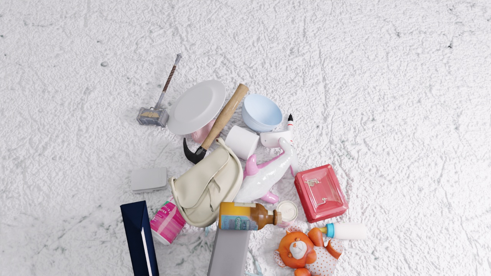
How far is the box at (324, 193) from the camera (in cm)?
110.0
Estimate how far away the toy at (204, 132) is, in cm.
121.4
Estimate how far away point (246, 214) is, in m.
0.851
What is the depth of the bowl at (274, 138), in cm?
117.8
